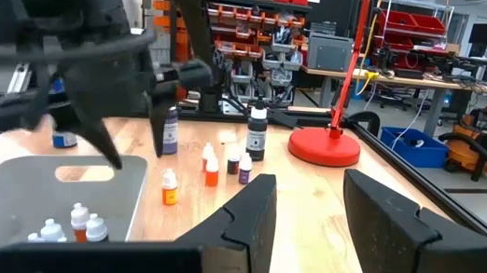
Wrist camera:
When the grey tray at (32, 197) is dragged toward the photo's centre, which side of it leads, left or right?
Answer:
right
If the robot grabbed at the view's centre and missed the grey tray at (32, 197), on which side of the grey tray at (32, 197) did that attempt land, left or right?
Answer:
right
